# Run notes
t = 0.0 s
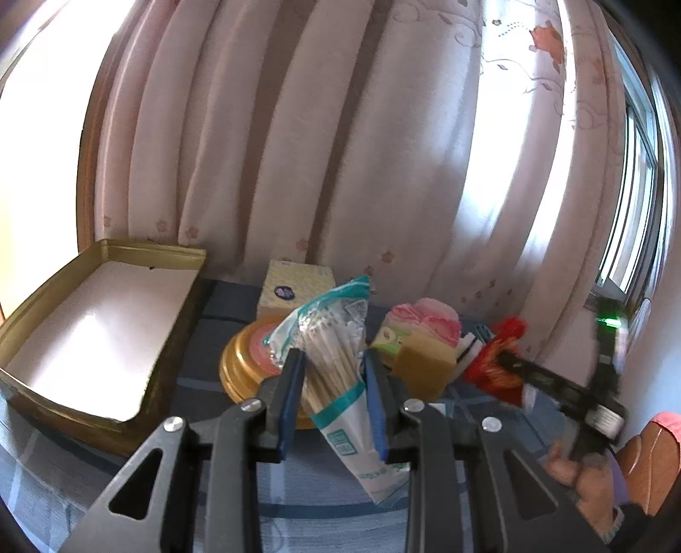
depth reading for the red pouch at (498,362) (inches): 8.6
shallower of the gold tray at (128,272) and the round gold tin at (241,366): round gold tin
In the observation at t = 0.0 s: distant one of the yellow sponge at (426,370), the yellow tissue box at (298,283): yellow tissue box
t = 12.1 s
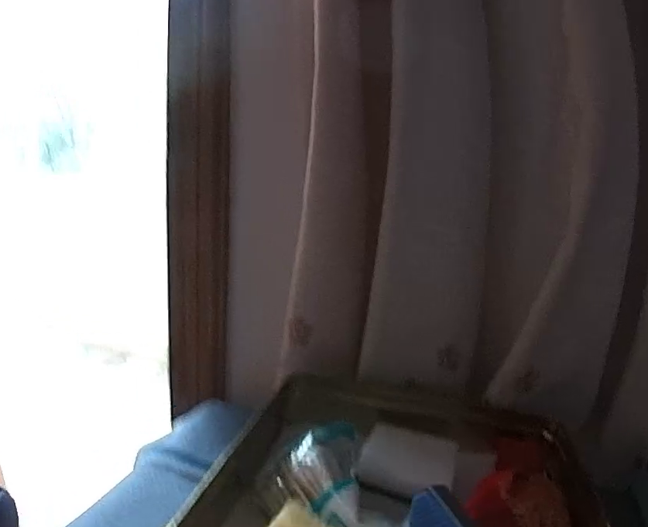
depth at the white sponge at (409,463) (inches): 9.5
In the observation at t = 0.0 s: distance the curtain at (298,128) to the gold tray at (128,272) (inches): 12.0
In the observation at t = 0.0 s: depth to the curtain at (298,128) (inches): 10.6
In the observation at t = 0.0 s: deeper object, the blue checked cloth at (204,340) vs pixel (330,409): blue checked cloth at (204,340)
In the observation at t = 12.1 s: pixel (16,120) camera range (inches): 37.7
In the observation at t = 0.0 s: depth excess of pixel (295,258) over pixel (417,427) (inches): 12.0
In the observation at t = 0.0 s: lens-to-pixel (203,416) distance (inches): 6.8
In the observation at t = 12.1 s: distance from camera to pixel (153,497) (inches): 9.0
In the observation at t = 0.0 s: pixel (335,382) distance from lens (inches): 4.2
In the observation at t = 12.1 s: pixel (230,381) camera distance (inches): 15.7
